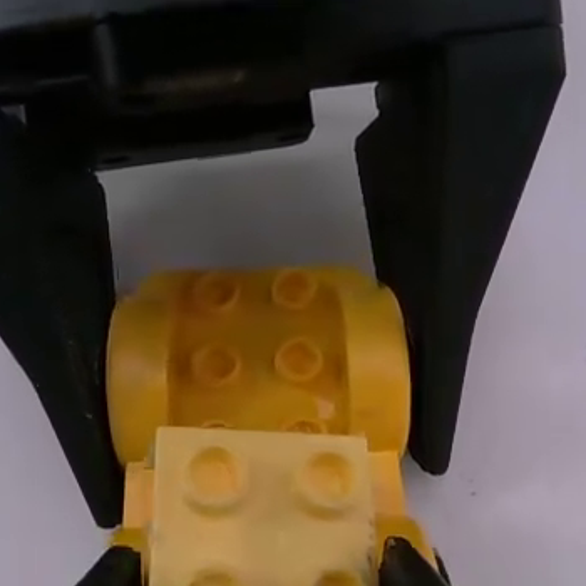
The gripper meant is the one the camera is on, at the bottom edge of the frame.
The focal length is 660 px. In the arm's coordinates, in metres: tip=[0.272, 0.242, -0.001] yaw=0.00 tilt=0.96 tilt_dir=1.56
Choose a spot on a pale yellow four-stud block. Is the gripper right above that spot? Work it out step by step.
Pale yellow four-stud block: at (272, 509)
Going straight down, the gripper lands at: (257, 581)
Error right in the image ≈ 0.002 m
Error up in the image ≈ 0.008 m
Image right, in the arm's axes = (cos(yaw), sin(yaw)) = (cos(0.00), sin(0.00)) = (1.000, 0.000)
Image up, in the arm's axes = (-sin(yaw), cos(yaw)) = (0.000, 1.000)
Move = error right * image right + error up * image up = 0.002 * (1.000, 0.000) + 0.008 * (0.000, 1.000) = (0.002, 0.008) m
New position = tip + move = (0.272, 0.242) + (0.002, 0.008) = (0.274, 0.250) m
Length of the move = sqrt(0.002^2 + 0.008^2) = 0.008 m
Lined up (within 0.02 m)? 0.008 < 0.02, so yes
